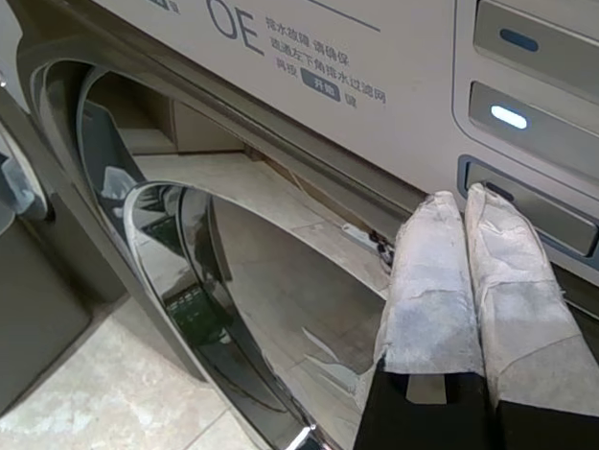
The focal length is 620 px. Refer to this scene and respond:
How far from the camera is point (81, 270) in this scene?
1.033 m

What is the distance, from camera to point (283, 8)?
148 millimetres

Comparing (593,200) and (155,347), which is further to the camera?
(155,347)

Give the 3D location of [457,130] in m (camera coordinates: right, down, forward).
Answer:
(0.033, -0.020, 0.128)

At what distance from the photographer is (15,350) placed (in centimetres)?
107.5

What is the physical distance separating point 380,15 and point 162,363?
3.513 feet

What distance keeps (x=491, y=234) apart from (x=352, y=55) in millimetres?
52

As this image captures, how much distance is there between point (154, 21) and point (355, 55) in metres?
0.080

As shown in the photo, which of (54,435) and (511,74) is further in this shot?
(54,435)

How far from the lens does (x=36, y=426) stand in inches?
43.46

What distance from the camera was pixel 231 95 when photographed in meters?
0.187

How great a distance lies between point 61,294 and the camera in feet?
3.636

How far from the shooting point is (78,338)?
119.1cm

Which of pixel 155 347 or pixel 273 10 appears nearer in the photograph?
pixel 273 10

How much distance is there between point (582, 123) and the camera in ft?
0.342

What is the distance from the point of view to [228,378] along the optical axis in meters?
0.621

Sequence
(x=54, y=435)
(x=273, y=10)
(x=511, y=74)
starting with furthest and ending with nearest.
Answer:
(x=54, y=435) → (x=273, y=10) → (x=511, y=74)

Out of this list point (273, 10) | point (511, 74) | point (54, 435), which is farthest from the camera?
point (54, 435)

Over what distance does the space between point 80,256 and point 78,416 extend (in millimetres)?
311

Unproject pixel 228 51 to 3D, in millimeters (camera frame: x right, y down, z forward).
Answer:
(-18, -46, 173)

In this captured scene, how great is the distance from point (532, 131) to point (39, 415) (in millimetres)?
1152

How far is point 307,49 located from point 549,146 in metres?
0.064

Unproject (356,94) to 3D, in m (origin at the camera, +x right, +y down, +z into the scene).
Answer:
(0.013, -0.030, 0.146)
